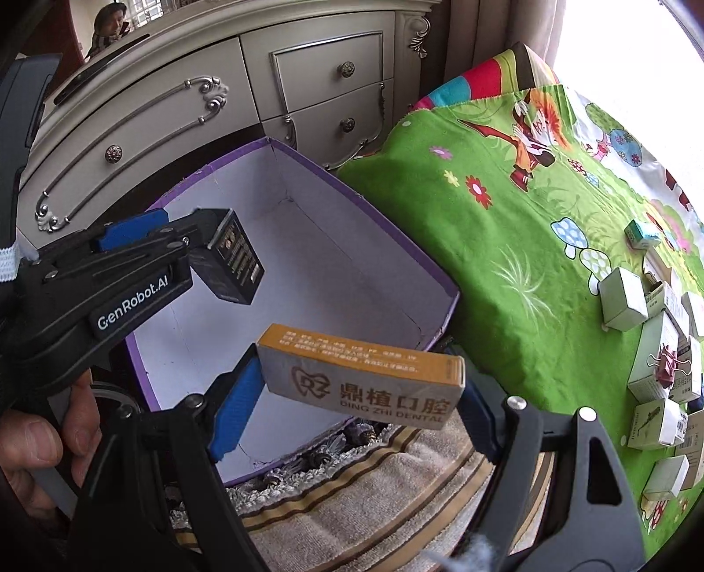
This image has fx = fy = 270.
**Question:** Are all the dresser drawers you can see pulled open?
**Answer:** No, the drawers in view are closed.

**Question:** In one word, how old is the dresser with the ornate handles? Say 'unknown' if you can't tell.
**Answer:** Unknown

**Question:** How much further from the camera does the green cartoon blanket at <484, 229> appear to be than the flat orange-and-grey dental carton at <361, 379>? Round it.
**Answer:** Depth difference is 4 inches.

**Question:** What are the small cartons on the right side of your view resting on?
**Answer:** They are resting on the green fabric with cartoon pictures.

